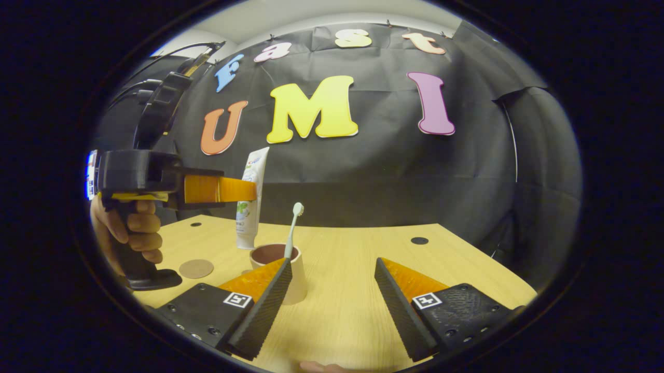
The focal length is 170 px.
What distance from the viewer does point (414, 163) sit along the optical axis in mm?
490

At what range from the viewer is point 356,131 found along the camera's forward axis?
519 mm

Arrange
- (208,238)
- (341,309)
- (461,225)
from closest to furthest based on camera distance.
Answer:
(341,309), (208,238), (461,225)

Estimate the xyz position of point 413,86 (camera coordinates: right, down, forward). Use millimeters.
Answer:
(301, -447, 451)

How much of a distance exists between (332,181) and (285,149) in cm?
22.0

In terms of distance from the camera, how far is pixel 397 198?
517 mm

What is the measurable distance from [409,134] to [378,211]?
0.31 m

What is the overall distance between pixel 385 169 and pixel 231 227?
0.60 meters

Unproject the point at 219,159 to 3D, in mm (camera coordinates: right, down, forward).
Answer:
(-522, -162, 611)

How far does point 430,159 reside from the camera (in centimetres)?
47.5

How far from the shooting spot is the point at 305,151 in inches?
21.91

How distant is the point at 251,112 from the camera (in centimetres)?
58.1

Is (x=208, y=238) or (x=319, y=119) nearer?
(x=208, y=238)

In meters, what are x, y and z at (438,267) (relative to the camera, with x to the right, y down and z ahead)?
(0.214, 0.178, 0.256)

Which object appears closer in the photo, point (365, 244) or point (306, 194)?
point (365, 244)

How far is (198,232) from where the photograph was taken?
43.8 centimetres

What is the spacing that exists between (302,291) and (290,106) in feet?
2.19

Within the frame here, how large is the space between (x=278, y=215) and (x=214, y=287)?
0.55 metres

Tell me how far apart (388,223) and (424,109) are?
474mm

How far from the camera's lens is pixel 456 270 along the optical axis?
8.91 inches

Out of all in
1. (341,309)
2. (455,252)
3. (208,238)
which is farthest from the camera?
(208,238)

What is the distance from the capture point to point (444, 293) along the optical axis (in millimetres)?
60

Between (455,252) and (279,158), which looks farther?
(279,158)
